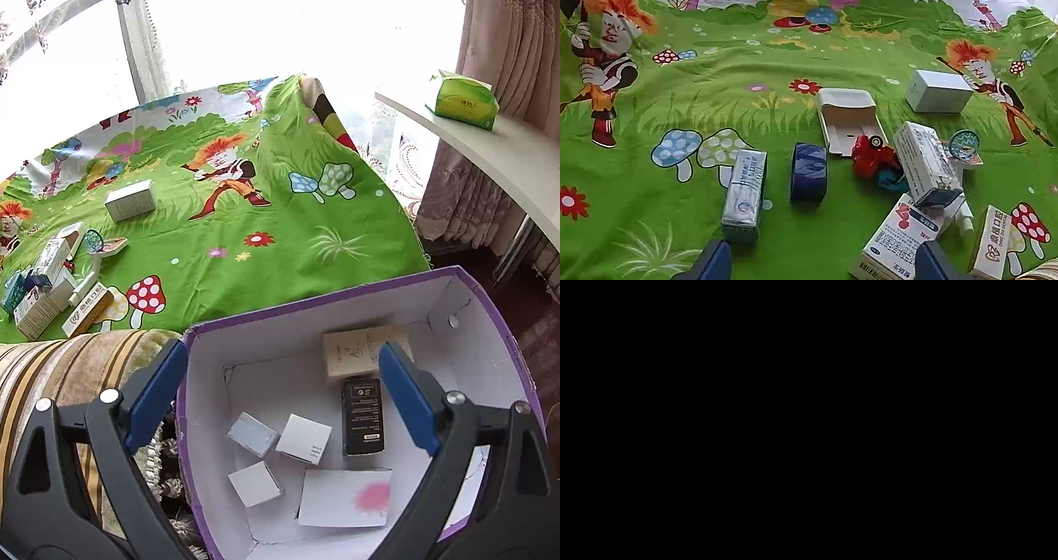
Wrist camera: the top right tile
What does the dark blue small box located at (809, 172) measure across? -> 1.2 in.
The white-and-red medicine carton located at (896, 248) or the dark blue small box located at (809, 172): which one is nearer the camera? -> The white-and-red medicine carton.
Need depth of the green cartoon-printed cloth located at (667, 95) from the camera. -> 12.7 in.
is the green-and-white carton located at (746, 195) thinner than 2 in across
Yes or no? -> Yes.
